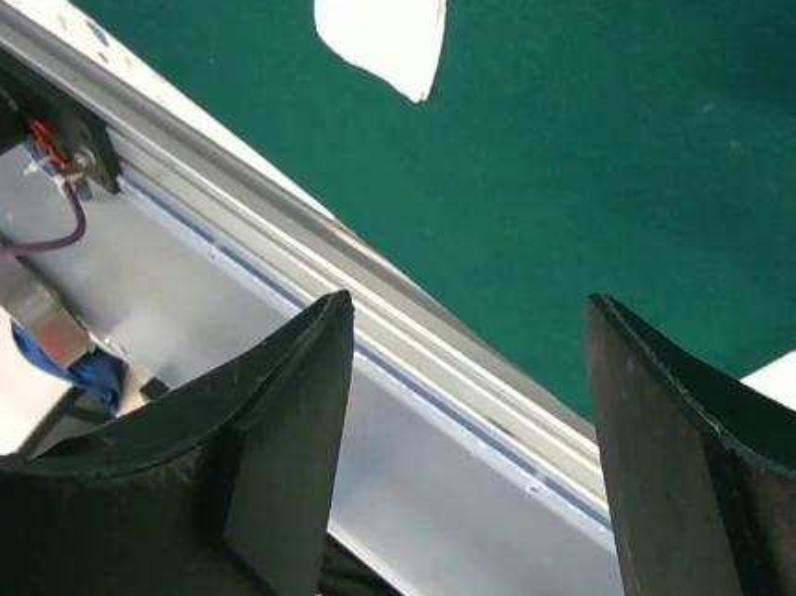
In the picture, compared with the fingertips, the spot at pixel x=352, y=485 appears lower.
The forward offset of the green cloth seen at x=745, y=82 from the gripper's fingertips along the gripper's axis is 49 mm.
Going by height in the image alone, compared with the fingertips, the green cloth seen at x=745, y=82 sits higher.
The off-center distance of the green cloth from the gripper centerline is 64 mm right.
